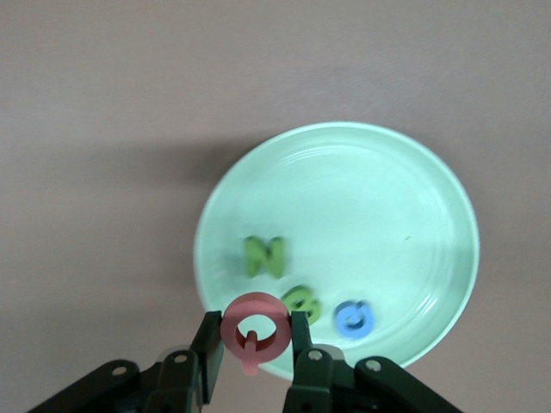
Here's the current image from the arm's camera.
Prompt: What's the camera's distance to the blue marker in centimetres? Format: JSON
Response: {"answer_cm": null}

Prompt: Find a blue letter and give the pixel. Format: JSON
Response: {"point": [353, 318]}

